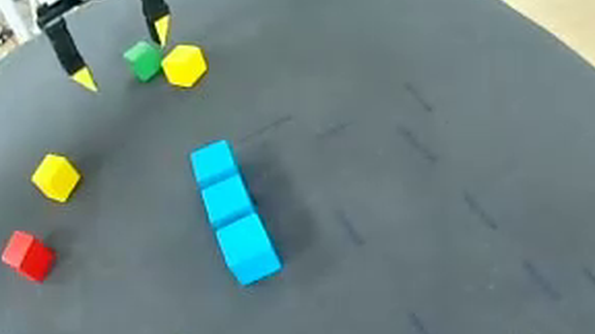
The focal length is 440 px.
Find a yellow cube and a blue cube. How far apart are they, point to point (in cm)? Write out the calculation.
Yellow cube: pixel (56, 174), depth ≈ 32.5 cm
Blue cube: pixel (246, 246), depth ≈ 26.6 cm
Difference across the image ≈ 21.0 cm
Depth difference = 32.5 - 26.6 = 5.9 cm
Distance = sqrt(difference across the image^2 + depth difference^2) = sqrt(21.0^2 + 5.9^2) = 21.8 cm
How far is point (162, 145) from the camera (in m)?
0.36
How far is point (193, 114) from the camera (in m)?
0.39
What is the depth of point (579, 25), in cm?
164.3
